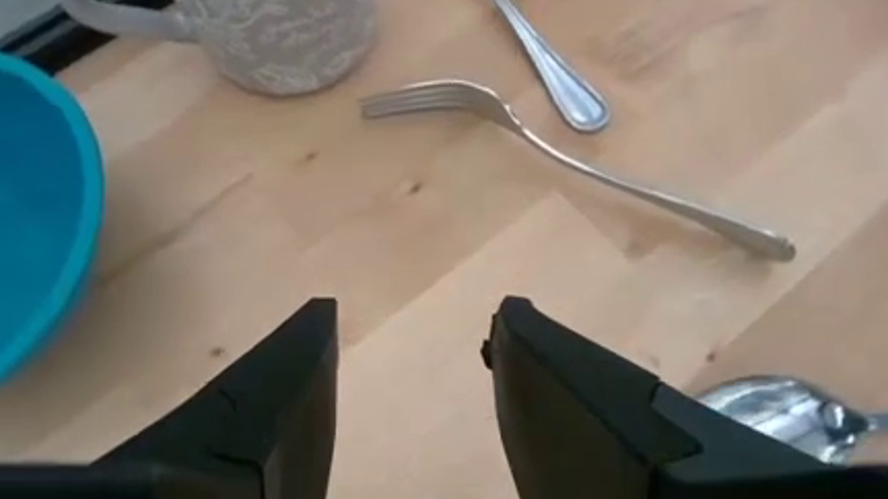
Prompt: Which way should a virtual pan shift the view, right or left, so that the fork at (579, 161) drifts toward the edge?
Response: Left

Prompt: If the gripper and the fork at (579, 161) were listed in the camera's left-to-right order, would the fork at (579, 161) come first?
Response: No

